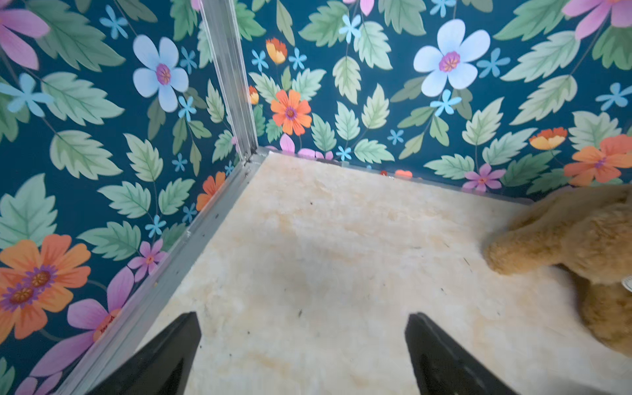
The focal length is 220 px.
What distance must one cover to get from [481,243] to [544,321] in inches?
4.03

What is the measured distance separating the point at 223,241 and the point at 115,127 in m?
0.194

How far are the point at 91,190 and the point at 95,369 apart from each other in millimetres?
209

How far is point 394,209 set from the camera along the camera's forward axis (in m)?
0.373

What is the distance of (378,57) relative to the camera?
1.116 ft

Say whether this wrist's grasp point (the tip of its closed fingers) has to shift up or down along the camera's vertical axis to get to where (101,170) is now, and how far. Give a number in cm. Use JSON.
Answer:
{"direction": "up", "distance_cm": 8.2}

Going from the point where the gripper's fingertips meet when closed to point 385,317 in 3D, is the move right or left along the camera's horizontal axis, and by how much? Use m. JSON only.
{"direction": "right", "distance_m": 0.092}

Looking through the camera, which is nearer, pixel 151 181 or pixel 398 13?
pixel 398 13

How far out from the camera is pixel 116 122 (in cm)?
27.6

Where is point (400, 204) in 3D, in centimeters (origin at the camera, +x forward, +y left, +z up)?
(38.0, -15.9, -1.0)

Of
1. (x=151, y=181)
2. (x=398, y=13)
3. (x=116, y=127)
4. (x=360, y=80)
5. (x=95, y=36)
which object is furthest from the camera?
(x=360, y=80)

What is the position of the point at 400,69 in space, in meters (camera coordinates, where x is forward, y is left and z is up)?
(0.340, -0.142, 0.185)

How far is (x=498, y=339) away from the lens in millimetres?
244

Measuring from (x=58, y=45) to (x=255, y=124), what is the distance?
30.8 centimetres

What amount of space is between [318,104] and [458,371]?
0.412 metres

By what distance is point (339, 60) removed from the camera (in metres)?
0.360

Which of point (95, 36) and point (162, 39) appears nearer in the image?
point (95, 36)

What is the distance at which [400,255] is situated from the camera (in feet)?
1.033

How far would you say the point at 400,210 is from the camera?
0.371 meters

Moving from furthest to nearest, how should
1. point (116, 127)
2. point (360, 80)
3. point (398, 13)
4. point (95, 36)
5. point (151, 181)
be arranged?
point (360, 80), point (151, 181), point (398, 13), point (116, 127), point (95, 36)

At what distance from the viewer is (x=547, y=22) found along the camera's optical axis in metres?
0.263

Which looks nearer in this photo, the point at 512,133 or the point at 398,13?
the point at 398,13

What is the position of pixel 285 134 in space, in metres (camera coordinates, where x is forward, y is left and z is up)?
(0.487, 0.048, 0.130)

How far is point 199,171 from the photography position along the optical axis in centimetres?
41.4

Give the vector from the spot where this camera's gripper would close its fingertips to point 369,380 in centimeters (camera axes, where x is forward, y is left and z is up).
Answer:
(12.8, -6.3, -12.2)

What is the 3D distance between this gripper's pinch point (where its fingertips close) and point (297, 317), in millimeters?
188

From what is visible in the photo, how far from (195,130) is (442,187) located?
0.465 metres
